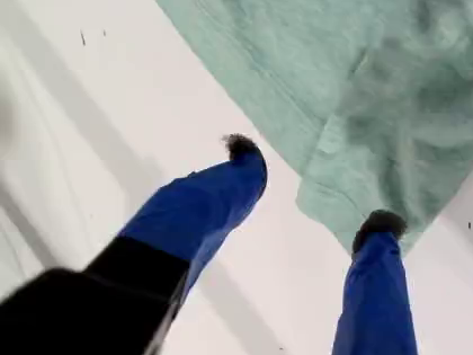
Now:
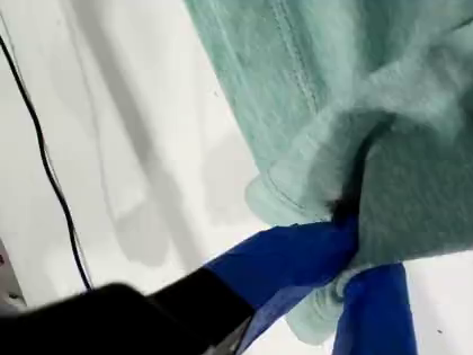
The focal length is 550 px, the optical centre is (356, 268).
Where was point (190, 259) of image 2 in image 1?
hidden
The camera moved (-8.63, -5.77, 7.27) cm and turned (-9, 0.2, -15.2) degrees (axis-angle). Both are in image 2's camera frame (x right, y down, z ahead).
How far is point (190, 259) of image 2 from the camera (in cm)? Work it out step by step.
Same point in image 1: hidden, so can't triangulate
Depth by eye ≈ 35.6 cm
